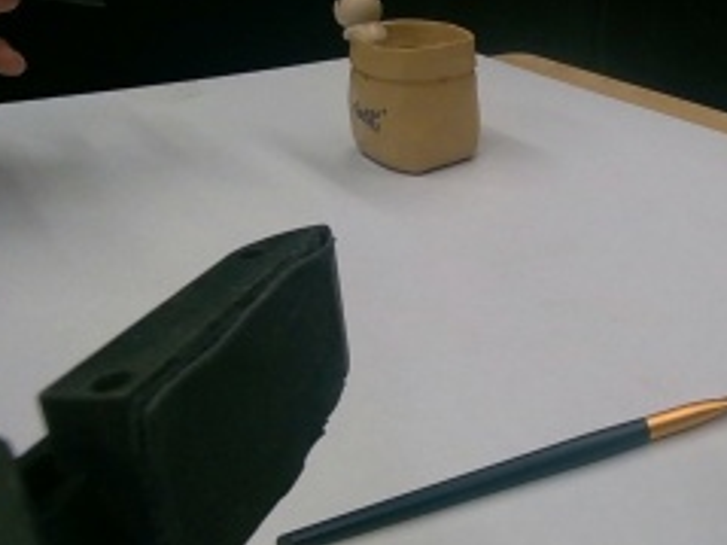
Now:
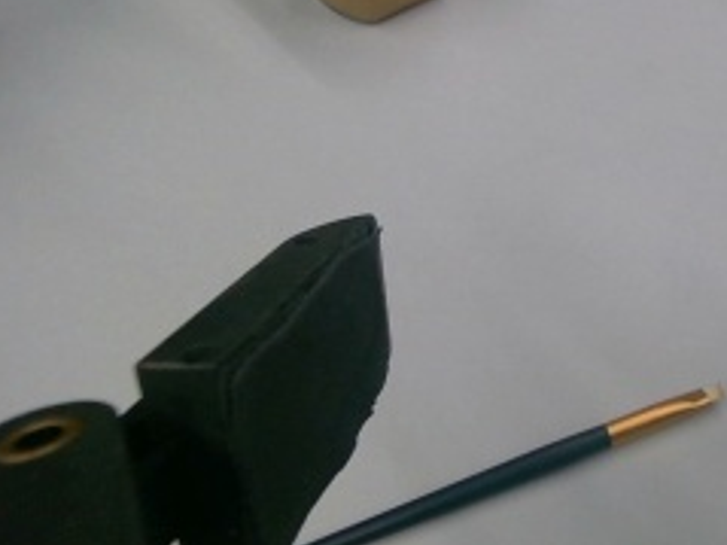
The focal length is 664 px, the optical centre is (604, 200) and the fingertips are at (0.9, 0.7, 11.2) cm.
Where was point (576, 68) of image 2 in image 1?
[595, 201]
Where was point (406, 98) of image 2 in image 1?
[446, 218]
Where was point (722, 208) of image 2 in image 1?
out of view
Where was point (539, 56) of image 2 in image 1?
[562, 195]
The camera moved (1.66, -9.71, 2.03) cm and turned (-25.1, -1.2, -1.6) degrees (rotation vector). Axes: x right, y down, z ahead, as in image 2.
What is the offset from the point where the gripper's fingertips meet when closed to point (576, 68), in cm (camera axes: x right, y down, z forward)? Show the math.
In image 1: (595, 201)
Lens distortion: small
Corrected for the turn = (595, 201) rotated by (25.1, 1.2, 1.6) degrees = (613, -110)
Disparity in y = -110 − 68 = -178 px
Pixels from centre = -110 − 200 = -310 px
Depth = (focal length × move down − pixels from centre × move ahead) ÷ disparity = (664 × (-9.71) − (-310) × 2.03) ÷ (-178) = (-6447.44 − (-629.3)) ÷ (-178) = -5818.14 ÷ (-178) = 32.7 cm
Right of the camera = (x − centre x) × depth ÷ focal length = (576 − 604) × 32.7 ÷ 664 = -1.4 cm
Down from the camera = (y − centre y) × depth ÷ focal length = (68 − 200) × 32.7 ÷ 664 = -6.5 cm
Offset = (right, down, depth) − fingertips = (-1.4, -6.5, 32.7) − (0.9, 0.7, 11.2) = (-2.3, -7.2, 21.5) cm
Is that point where the fingertips would close? no
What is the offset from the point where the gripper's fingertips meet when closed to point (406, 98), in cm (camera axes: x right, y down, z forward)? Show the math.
In image 1: (446, 218)
Lens distortion: small
Corrected for the turn = (446, 218) rotated by (25.1, 1.2, 1.6) degrees = (451, -94)
Disparity in y = -94 − 98 = -192 px
Pixels from centre = -94 − 200 = -294 px
Depth = (focal length × move down − pixels from centre × move ahead) ÷ disparity = (664 × (-9.71) − (-294) × 2.03) ÷ (-192) = (-6447.44 − (-596.82)) ÷ (-192) = -5850.62 ÷ (-192) = 30.5 cm
Right of the camera = (x − centre x) × depth ÷ focal length = (406 − 604) × 30.5 ÷ 664 = -9.1 cm
Down from the camera = (y − centre y) × depth ÷ focal length = (98 − 200) × 30.5 ÷ 664 = -4.7 cm
Offset = (right, down, depth) − fingertips = (-9.1, -4.7, 30.5) − (0.9, 0.7, 11.2) = (-10.0, -5.4, 19.3) cm
Is that point where the fingertips would close? no
